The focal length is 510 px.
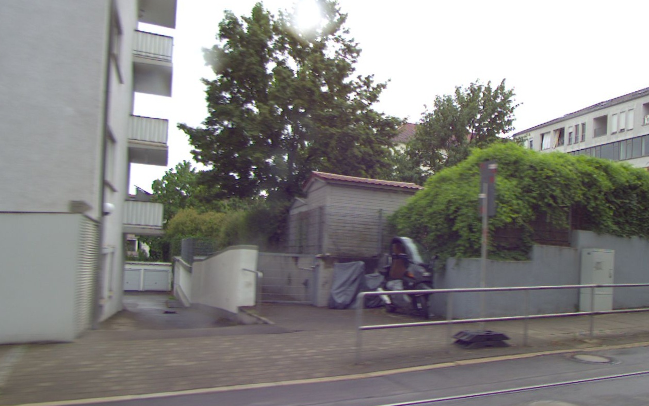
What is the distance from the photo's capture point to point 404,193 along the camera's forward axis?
48.1 ft

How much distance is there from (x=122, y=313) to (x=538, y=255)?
10306 mm

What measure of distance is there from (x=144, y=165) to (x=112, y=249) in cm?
571

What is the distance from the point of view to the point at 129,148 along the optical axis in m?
19.6

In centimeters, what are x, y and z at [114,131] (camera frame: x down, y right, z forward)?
(-186, -570, 1423)

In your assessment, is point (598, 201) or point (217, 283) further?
point (217, 283)

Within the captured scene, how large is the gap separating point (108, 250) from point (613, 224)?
44.9 ft

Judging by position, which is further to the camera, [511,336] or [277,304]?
[277,304]

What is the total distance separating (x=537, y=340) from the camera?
7771 mm

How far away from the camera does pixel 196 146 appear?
21694 millimetres

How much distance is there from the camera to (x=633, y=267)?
1272 centimetres

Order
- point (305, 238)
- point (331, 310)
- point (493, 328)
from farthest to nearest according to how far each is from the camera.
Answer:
point (305, 238) → point (331, 310) → point (493, 328)

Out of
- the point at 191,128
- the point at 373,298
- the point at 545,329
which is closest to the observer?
the point at 545,329

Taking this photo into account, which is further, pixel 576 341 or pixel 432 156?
pixel 432 156

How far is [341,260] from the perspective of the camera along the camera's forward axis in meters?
13.1

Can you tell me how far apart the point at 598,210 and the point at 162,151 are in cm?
1515

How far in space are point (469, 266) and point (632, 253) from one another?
5388 millimetres

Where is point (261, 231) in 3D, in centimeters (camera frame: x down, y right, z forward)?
(100, -225, 1825)

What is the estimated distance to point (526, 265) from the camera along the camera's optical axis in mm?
11086

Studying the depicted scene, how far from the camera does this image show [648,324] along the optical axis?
937 cm

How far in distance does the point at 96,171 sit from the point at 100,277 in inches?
132

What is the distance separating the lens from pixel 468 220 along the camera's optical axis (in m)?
10.8

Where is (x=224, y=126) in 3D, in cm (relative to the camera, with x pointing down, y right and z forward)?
(-304, -420, 2179)
